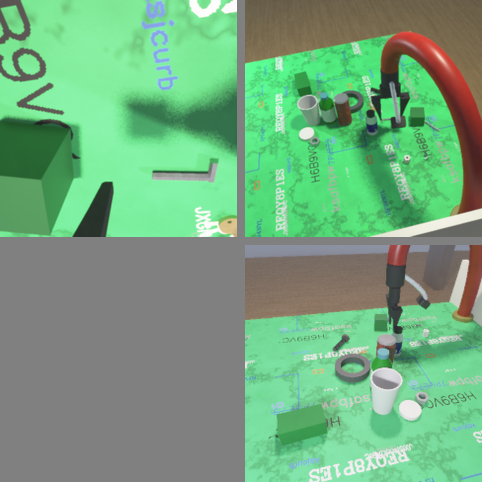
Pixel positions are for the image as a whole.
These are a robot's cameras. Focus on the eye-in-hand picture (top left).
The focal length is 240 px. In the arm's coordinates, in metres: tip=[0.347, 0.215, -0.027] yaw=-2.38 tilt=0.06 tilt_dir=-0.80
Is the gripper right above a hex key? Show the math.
Hex key: at (189, 175)
Where the gripper would land: (172, 127)
Error right in the picture ~ 0.014 m
Error up in the picture ~ -0.043 m
Picture right, in the arm's axes = (cos(yaw), sin(yaw)) = (cos(-2.38), sin(-2.38)) = (-0.724, -0.690)
Picture up, in the arm's axes = (-sin(yaw), cos(yaw)) = (0.690, -0.724)
Move = error right * picture right + error up * picture up = 0.014 * (-0.724, -0.690) + (-0.043) * (0.690, -0.724) = (-0.040, 0.021) m
New position = tip + move = (0.347, 0.215) + (-0.040, 0.021) = (0.307, 0.236) m
Distance to move = sqrt((-0.040)**2 + 0.021**2) = 0.045 m
Lined up (within 0.02 m)? 0.045 >= 0.02, so no
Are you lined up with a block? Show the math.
Block: at (29, 176)
Where the gripper would land: (172, 127)
Error right in the picture ~ -0.080 m
Error up in the picture ~ -0.001 m
Picture right, in the arm's axes = (cos(yaw), sin(yaw)) = (cos(-2.38), sin(-2.38)) = (-0.724, -0.690)
Picture up, in the arm's axes = (-sin(yaw), cos(yaw)) = (0.690, -0.724)
Move = error right * picture right + error up * picture up = -0.080 * (-0.724, -0.690) + (-0.001) * (0.690, -0.724) = (0.057, 0.056) m
New position = tip + move = (0.347, 0.215) + (0.057, 0.056) = (0.404, 0.271) m
Distance to move = sqrt(0.057**2 + 0.056**2) = 0.080 m
Lined up (within 0.02 m)? 0.080 >= 0.02, so no
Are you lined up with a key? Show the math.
Key: at (231, 224)
Where the gripper would land: (172, 127)
Error right in the picture ~ 0.058 m
Error up in the picture ~ -0.104 m
Picture right, in the arm's axes = (cos(yaw), sin(yaw)) = (cos(-2.38), sin(-2.38)) = (-0.724, -0.690)
Picture up, in the arm's axes = (-sin(yaw), cos(yaw)) = (0.690, -0.724)
Move = error right * picture right + error up * picture up = 0.058 * (-0.724, -0.690) + (-0.104) * (0.690, -0.724) = (-0.114, 0.035) m
New position = tip + move = (0.347, 0.215) + (-0.114, 0.035) = (0.233, 0.250) m
Distance to move = sqrt((-0.114)**2 + 0.035**2) = 0.119 m
Lined up (within 0.02 m)? 0.119 >= 0.02, so no
